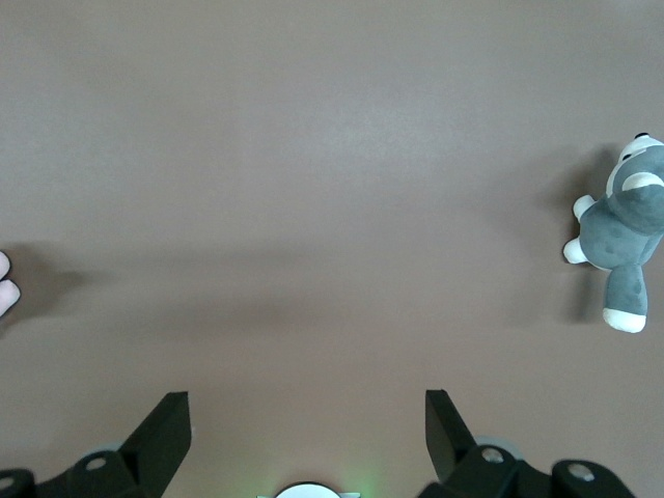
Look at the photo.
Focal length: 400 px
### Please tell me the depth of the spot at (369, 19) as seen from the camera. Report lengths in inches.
23.2 in

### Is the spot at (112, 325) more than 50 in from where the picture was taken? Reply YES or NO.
NO

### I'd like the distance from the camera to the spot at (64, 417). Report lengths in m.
0.671 m

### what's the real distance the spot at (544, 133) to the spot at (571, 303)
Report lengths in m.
0.287 m

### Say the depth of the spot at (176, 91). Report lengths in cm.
59.5 cm

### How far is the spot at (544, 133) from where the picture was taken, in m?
0.626 m

